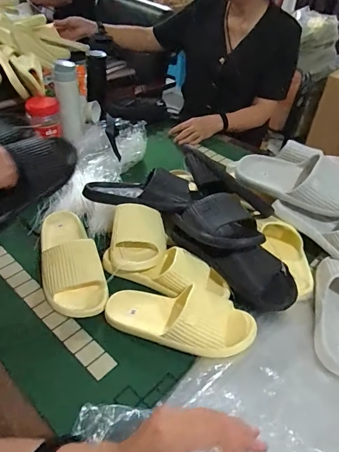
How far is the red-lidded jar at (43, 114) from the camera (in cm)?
102.1
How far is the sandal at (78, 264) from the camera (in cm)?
69.0
